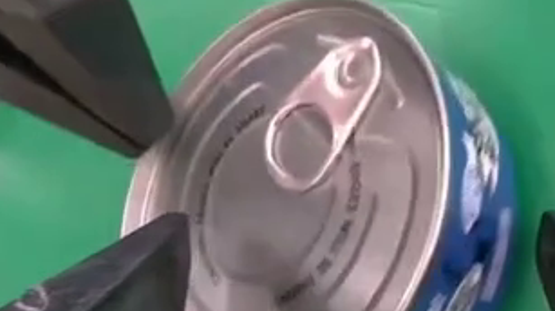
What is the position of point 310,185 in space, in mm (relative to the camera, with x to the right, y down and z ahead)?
(6, 5, 110)

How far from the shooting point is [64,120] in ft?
0.47

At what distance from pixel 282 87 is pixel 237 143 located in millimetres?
16

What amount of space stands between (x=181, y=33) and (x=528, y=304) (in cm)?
15.1

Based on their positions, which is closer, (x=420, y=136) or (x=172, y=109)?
(x=420, y=136)

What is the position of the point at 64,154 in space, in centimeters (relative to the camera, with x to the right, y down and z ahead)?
(-8.5, 0.0, 24.3)

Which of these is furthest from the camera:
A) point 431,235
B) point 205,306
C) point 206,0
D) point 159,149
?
point 206,0

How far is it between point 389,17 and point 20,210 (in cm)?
19.8

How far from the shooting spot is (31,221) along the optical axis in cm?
24.4

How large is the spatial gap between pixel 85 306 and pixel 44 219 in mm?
178

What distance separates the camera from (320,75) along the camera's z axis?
0.12 metres

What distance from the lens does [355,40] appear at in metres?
0.12

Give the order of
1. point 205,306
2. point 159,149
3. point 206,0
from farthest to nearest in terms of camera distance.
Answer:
point 206,0, point 159,149, point 205,306

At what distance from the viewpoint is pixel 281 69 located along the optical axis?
12.8cm

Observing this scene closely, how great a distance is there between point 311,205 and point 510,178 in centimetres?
3.8

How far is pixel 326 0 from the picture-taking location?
0.403ft

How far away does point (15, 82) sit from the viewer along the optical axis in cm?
13.9

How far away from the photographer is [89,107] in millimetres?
140

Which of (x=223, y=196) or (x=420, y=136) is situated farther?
(x=223, y=196)

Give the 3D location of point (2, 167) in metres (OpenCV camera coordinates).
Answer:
(-0.125, 0.005, 0.279)

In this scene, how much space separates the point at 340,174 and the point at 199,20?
11.9 cm

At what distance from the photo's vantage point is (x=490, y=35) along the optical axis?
0.421 ft

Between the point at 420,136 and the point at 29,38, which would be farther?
the point at 29,38
